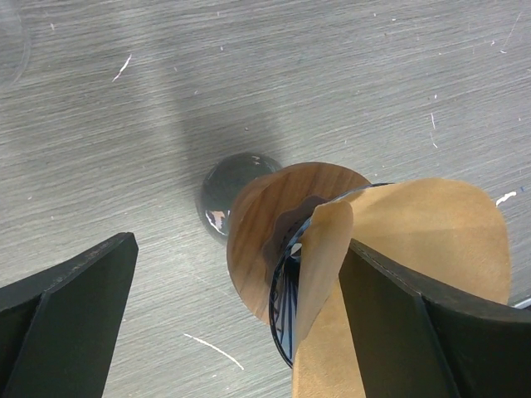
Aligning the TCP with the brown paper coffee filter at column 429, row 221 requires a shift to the right.
